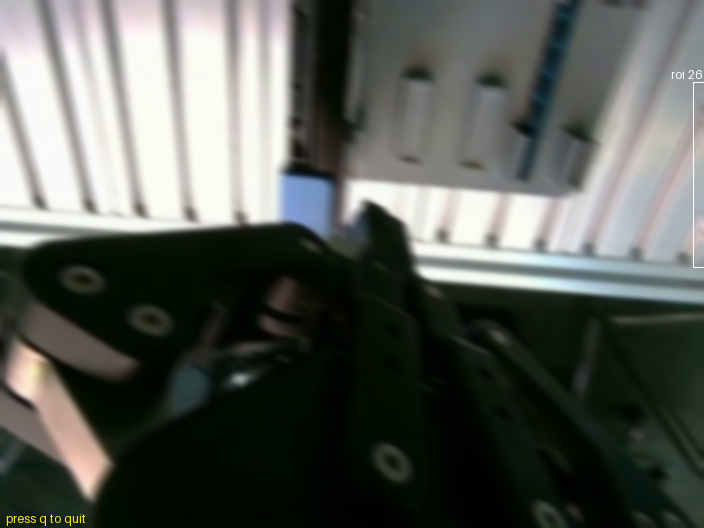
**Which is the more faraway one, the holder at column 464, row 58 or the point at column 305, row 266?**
holder at column 464, row 58

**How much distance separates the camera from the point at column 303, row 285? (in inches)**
4.2

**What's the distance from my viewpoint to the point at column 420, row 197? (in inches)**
14.0

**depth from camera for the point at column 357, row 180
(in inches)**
13.7

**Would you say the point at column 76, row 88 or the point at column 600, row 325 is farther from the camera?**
point at column 600, row 325

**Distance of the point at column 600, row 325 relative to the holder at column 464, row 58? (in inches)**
45.0

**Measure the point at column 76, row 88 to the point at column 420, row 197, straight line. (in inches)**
10.0

